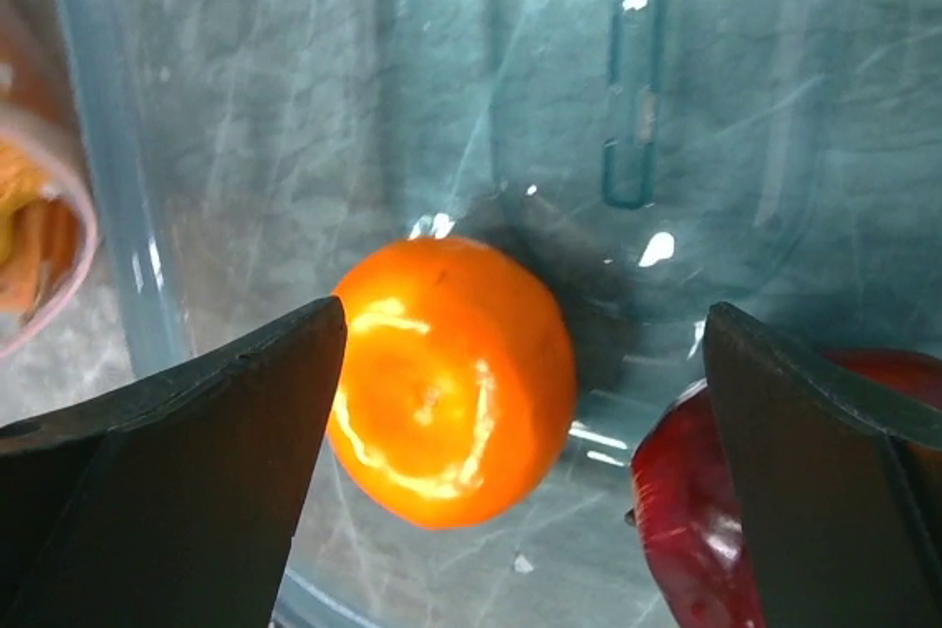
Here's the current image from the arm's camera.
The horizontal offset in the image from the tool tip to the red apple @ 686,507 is 39 millimetres right.
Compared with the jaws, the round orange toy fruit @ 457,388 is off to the left.
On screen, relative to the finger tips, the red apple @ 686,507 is lower.
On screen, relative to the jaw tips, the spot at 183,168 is higher.
